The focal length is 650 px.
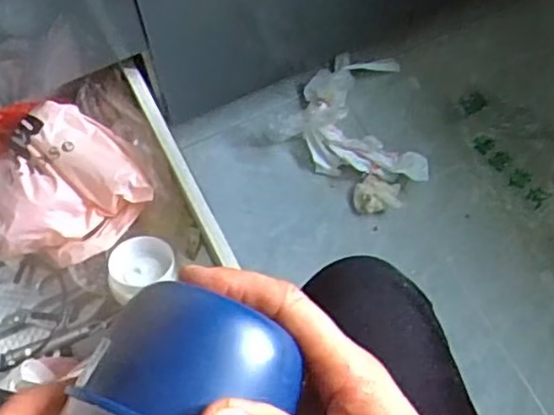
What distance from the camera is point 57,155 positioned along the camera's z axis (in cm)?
84.6

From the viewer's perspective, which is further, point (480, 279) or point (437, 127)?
point (437, 127)

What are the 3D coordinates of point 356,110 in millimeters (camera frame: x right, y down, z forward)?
(139, -170, 1138)

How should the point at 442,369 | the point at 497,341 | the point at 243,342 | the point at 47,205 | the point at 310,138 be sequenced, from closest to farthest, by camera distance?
1. the point at 243,342
2. the point at 442,369
3. the point at 47,205
4. the point at 497,341
5. the point at 310,138

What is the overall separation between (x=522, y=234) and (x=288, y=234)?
1.243 ft

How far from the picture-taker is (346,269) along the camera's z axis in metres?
0.53

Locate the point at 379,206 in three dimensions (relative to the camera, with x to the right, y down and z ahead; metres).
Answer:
(0.167, -0.002, 1.061)

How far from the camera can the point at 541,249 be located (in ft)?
3.40

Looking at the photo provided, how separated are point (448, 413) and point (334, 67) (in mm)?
834

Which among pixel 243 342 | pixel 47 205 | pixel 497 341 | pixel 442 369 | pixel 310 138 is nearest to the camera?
pixel 243 342

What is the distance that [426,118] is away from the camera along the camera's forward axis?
114.8 centimetres

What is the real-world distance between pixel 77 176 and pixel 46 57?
181mm

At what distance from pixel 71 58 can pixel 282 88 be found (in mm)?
398

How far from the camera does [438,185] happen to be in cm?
108.2

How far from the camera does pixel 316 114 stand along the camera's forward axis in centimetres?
108.8

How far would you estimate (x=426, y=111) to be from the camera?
115.1cm

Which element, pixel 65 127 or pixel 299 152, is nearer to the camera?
pixel 65 127

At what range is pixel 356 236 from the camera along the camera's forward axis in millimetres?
1067

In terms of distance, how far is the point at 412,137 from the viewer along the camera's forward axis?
3.705 feet

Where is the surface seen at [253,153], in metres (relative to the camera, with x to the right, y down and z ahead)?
(-0.039, -0.092, 1.101)

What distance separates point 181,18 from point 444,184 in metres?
0.51

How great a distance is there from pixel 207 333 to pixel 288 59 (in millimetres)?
957

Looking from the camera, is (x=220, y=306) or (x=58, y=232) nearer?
(x=220, y=306)
